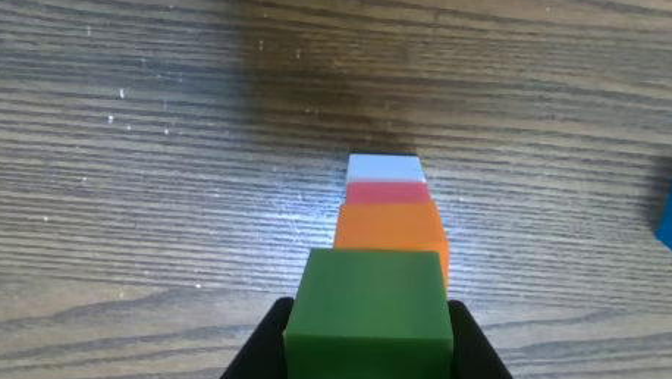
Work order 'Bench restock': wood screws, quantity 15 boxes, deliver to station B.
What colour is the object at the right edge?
Blue

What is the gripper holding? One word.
Block

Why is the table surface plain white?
It isn't; it's brown wood grain.

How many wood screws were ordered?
15 boxes

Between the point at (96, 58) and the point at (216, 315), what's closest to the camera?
point at (96, 58)

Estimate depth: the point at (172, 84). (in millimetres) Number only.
175

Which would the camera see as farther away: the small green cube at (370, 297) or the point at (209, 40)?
point at (209, 40)

